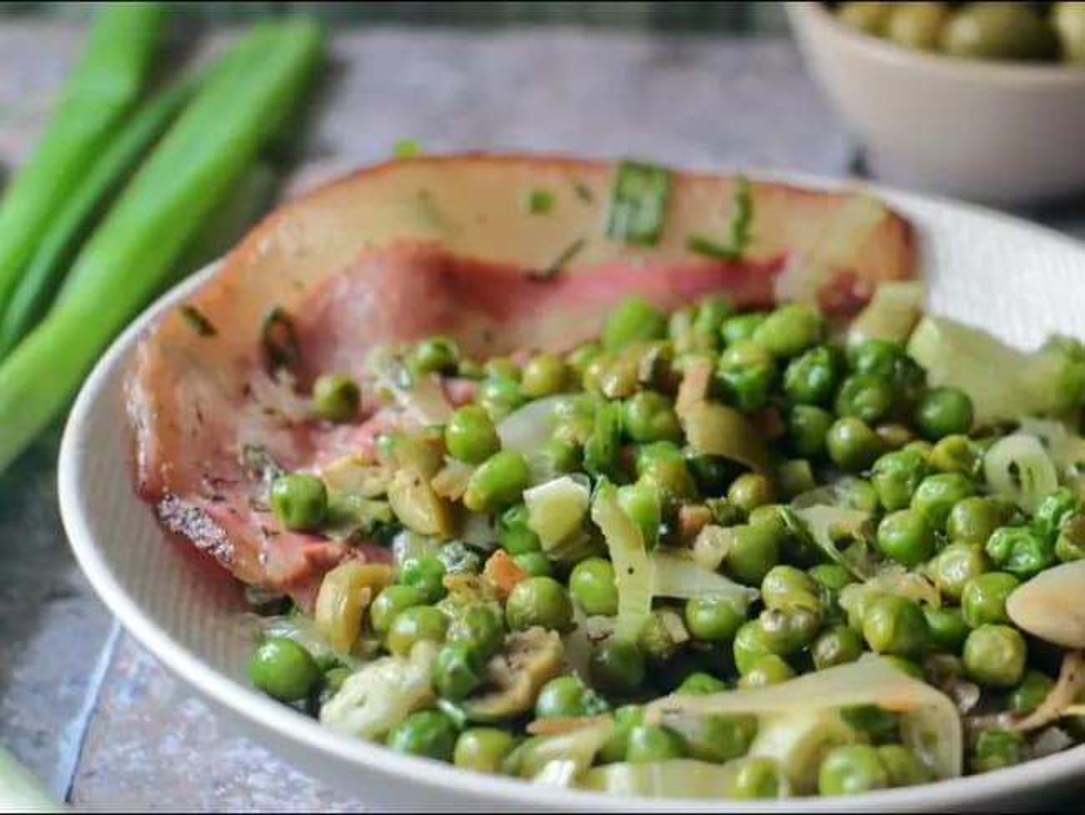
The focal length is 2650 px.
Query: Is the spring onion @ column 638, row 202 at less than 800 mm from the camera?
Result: Yes
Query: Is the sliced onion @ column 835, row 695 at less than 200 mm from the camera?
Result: No
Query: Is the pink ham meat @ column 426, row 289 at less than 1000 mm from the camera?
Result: Yes
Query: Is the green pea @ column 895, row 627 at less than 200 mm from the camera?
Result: No
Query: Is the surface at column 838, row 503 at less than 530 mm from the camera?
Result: Yes
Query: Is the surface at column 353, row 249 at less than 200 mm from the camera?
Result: No
